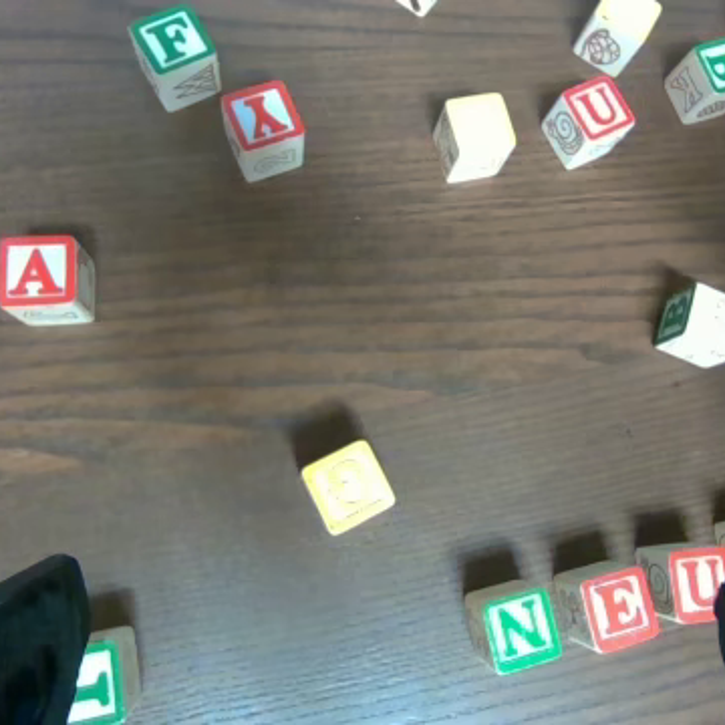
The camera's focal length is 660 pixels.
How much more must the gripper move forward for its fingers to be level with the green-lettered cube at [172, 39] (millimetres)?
258 millimetres
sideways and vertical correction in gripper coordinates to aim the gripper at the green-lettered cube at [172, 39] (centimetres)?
Left: 10.2 centimetres and up: 7.4 centimetres
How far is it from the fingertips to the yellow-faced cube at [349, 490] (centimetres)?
17.6 centimetres
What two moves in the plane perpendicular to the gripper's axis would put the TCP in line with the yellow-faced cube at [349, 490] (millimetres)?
Left: 19 millimetres and down: 94 millimetres
